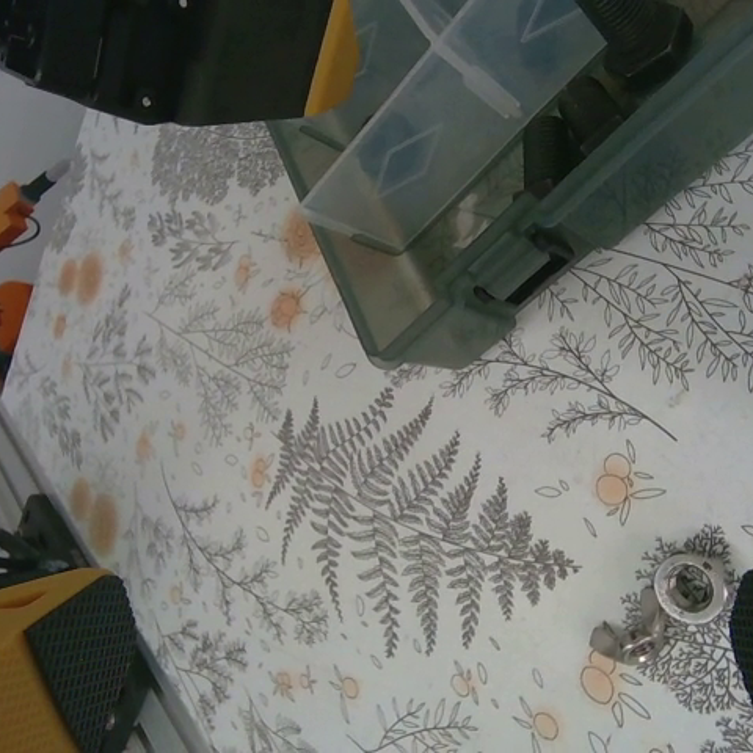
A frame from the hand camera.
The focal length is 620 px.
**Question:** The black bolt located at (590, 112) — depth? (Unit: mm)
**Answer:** ~191 millimetres

